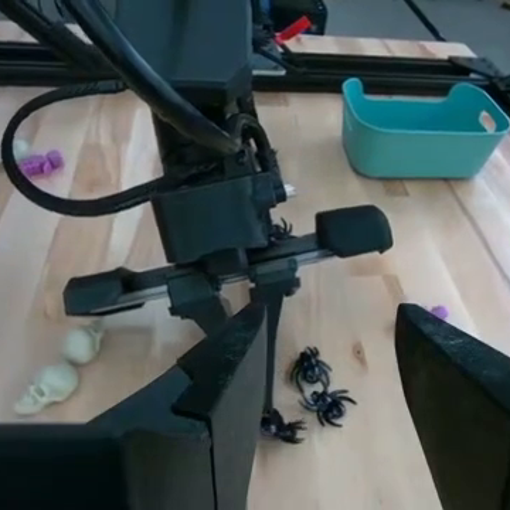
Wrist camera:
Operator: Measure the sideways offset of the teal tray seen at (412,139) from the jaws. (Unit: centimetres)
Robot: 9.0cm right
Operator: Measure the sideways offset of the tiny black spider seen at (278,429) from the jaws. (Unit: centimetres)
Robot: 2.3cm left
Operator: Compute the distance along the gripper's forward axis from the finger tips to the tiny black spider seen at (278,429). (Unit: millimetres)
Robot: 114mm
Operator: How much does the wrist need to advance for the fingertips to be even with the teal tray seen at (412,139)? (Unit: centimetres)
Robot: 32.6cm
